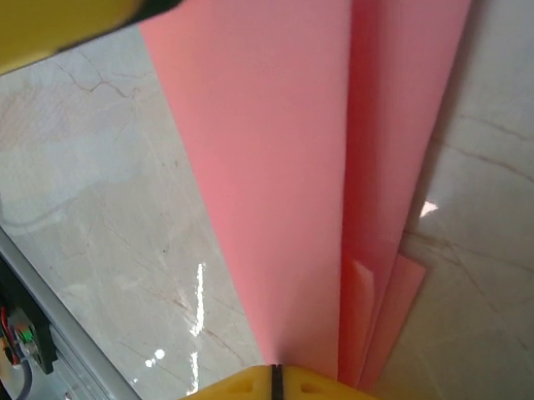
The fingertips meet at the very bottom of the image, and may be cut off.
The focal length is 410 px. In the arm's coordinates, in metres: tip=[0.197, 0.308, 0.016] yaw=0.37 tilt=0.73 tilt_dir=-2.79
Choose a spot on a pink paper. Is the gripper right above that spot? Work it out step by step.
Pink paper: pixel (249, 59)
Going straight down, the gripper lands at: (304, 365)
Offset right in the image ≈ -0.009 m
Offset up in the image ≈ 0.069 m
Image right, in the arm's axes = (cos(yaw), sin(yaw)) = (cos(0.37), sin(0.37)) = (0.932, 0.362)
Image up, in the arm's axes = (-sin(yaw), cos(yaw)) = (-0.362, 0.932)
Move = offset right × image right + offset up × image up = -0.009 × (0.932, 0.362) + 0.069 × (-0.362, 0.932) = (-0.033, 0.061) m
Target = tip + move = (0.197, 0.308) + (-0.033, 0.061) = (0.164, 0.369) m
Distance to move = √((-0.033)² + 0.061²) = 0.069 m
Lined up (within 0.02 m)? 0.069 ≥ 0.02, so no
